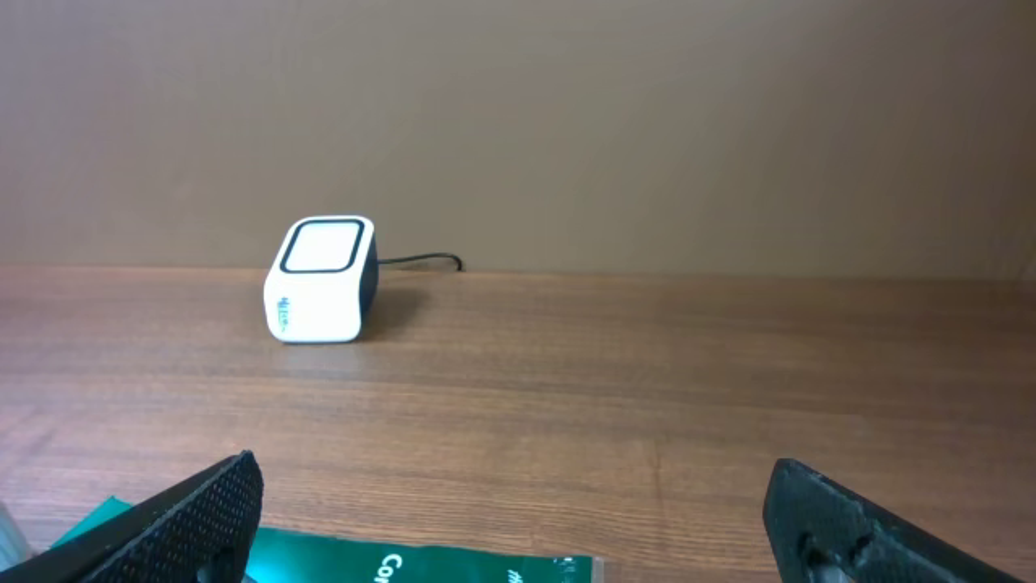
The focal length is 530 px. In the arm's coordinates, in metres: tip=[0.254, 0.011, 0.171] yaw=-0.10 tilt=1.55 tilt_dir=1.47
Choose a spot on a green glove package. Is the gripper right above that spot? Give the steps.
Green glove package: pixel (293, 557)
Going straight down, the gripper lands: below the image
Gap right in the image ≈ -0.120 m
Gap up in the image ≈ 0.118 m
Image right, in the arm's axes = (cos(yaw), sin(yaw)) = (cos(-0.10), sin(-0.10)) = (0.995, -0.100)
Image up, in the arm's axes = (-sin(yaw), cos(yaw)) = (0.100, 0.995)
Move = gap right × image right + gap up × image up = -0.120 × (0.995, -0.100) + 0.118 × (0.100, 0.995) = (-0.108, 0.129) m
New position = tip + move = (0.254, 0.011) + (-0.108, 0.129) = (0.146, 0.140) m
Length of the move = √((-0.108)² + 0.129²) = 0.168 m
Lined up (within 0.02 m)? 0.168 ≥ 0.02, so no
